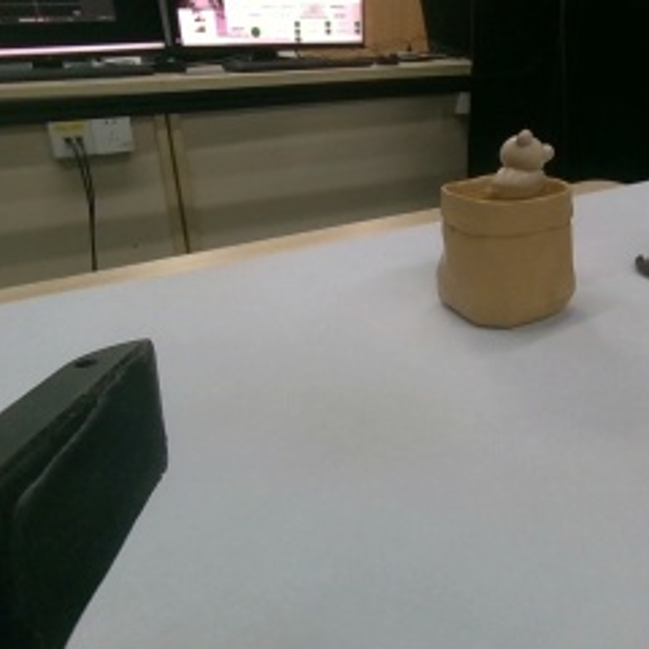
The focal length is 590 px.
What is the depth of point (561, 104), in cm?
129.2
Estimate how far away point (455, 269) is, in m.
0.355
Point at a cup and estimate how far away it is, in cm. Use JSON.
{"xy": [507, 250], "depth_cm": 33.3}
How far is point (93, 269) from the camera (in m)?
1.450
